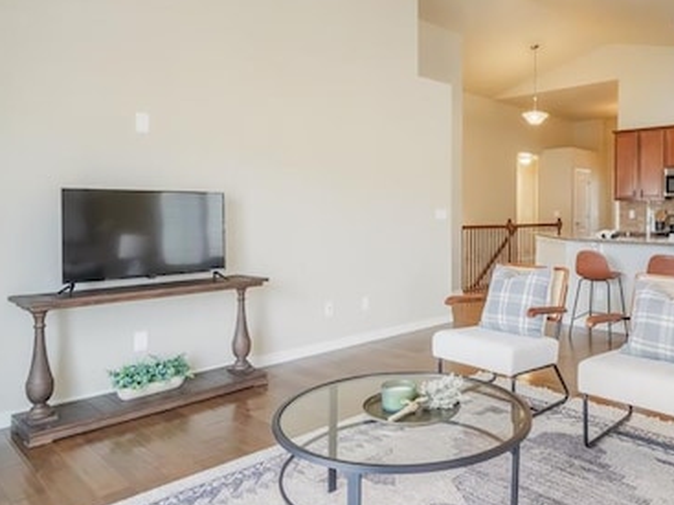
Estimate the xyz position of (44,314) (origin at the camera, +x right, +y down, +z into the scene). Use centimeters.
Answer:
(-155, 32, 341)

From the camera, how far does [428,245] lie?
5965mm

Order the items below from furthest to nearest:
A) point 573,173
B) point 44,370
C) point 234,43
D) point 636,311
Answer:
point 573,173
point 234,43
point 44,370
point 636,311

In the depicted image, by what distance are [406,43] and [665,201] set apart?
15.8 ft

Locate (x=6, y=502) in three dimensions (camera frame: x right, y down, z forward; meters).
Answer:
(-1.38, 1.06, 2.78)

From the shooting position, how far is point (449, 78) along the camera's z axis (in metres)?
7.27

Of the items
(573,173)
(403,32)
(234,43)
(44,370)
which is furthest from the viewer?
(573,173)

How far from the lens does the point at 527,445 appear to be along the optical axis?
288cm

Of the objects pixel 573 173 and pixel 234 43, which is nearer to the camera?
pixel 234 43

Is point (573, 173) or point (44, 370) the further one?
point (573, 173)

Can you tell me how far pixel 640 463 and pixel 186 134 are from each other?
3.52m

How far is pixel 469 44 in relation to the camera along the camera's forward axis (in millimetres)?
7584

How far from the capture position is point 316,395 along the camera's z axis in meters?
2.66

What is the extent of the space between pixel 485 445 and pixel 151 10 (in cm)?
353

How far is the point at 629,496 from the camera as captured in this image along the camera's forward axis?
2.33 m

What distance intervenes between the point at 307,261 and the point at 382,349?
40.3 inches

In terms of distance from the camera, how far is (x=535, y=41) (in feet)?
24.4

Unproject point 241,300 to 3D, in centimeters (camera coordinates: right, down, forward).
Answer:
(-64, 33, 420)

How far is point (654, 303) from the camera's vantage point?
2.83 meters

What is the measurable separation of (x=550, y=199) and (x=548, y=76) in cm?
290

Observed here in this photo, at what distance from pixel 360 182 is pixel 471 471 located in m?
3.15

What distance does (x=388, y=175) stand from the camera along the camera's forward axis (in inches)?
217
